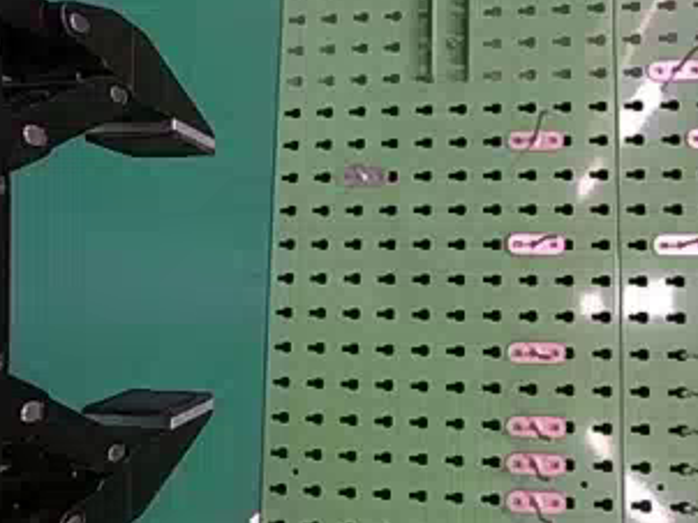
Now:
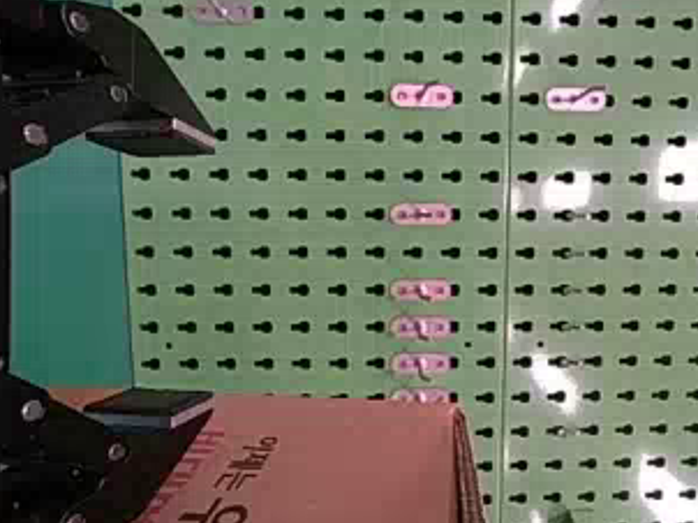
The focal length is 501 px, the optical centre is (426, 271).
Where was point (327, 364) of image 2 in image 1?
[443, 498]
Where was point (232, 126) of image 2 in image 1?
[364, 271]
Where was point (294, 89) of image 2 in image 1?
[421, 239]
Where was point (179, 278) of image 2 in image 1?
[309, 408]
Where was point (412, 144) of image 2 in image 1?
[527, 287]
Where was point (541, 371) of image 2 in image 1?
[663, 517]
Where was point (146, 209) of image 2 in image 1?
[287, 343]
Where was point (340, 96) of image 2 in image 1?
[461, 244]
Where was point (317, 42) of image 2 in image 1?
[442, 199]
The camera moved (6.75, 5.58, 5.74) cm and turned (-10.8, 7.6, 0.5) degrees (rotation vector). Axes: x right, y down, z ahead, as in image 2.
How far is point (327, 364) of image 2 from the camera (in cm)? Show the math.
Match in image 1: (443, 498)
Lens distortion: small
With the camera's turn undone = (443, 498) rotated by (10.8, -7.6, -0.5) degrees = (379, 393)
Disparity in x = 379 − 327 = 52 px
Pixels from centre = 379 − 426 = -47 px
Depth = (focal length × move right − pixels from centre × move ahead) ÷ disparity = (501 × 6.75 − (-47) × 5.74) ÷ 52 = (3381.75 − (-269.78)) ÷ 52 = 3651.53 ÷ 52 = 70.2 cm
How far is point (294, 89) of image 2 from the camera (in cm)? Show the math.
Match in image 1: (421, 239)
Lens distortion: small
With the camera's turn undone = (421, 239) rotated by (10.8, -7.6, -0.5) degrees = (352, 141)
Disparity in x = 352 − 294 = 58 px
Pixels from centre = 352 − 426 = -74 px
Depth = (focal length × move right − pixels from centre × move ahead) ÷ disparity = (501 × 6.75 − (-74) × 5.74) ÷ 58 = (3381.75 − (-424.76)) ÷ 58 = 3806.51 ÷ 58 = 65.6 cm
